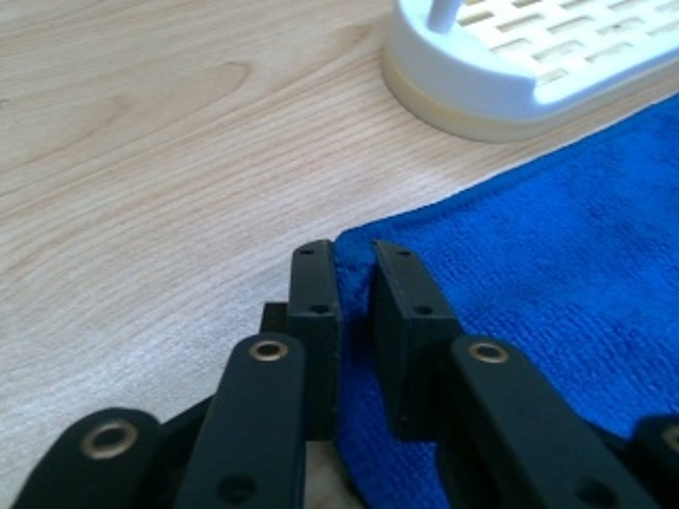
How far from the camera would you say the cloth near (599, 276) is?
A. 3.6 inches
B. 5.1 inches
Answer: B
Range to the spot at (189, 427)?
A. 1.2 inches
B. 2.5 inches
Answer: B
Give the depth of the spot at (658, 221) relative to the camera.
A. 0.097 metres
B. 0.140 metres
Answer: B
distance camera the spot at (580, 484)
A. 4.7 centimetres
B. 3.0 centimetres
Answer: A
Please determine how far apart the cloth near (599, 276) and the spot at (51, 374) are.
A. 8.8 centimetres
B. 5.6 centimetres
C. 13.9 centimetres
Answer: C
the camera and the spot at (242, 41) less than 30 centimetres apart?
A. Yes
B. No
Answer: A
